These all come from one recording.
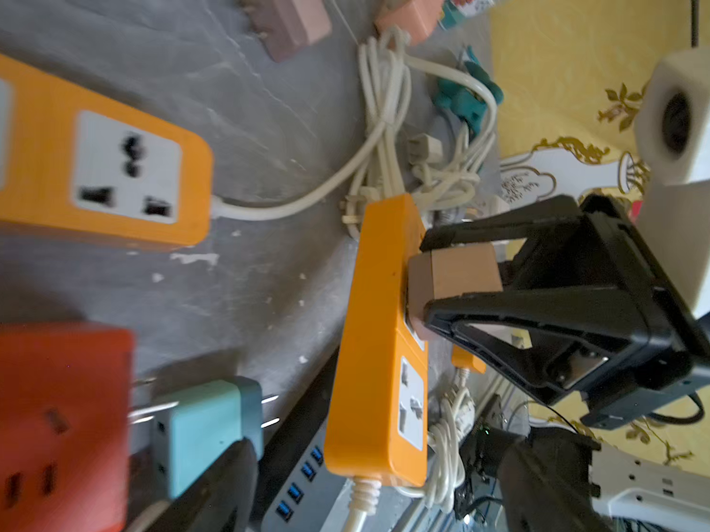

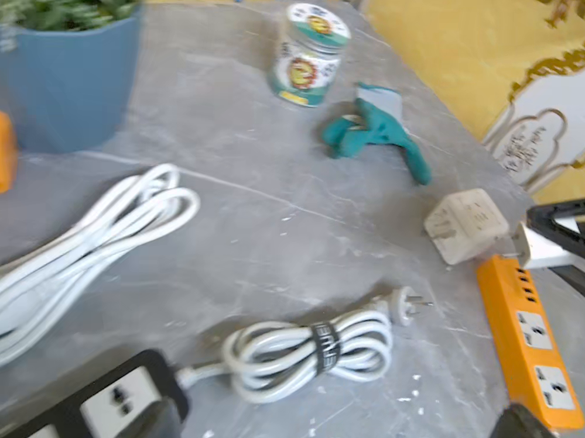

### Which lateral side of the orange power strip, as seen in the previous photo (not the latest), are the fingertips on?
right

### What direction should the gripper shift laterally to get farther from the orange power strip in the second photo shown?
left

